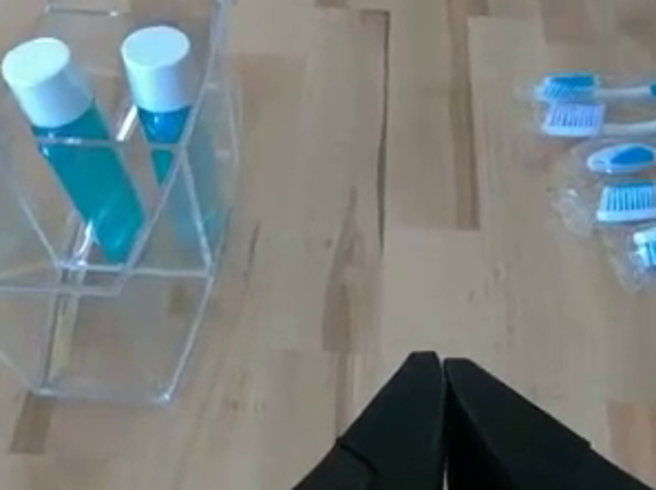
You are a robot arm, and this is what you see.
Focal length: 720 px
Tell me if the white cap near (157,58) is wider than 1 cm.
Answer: Yes
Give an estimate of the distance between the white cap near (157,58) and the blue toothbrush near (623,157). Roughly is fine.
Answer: 21 cm or so.
